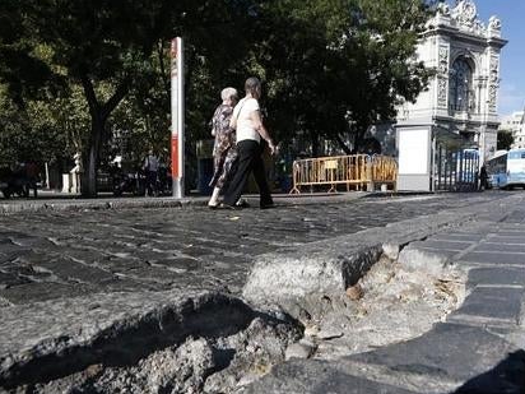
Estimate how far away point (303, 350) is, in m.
1.83
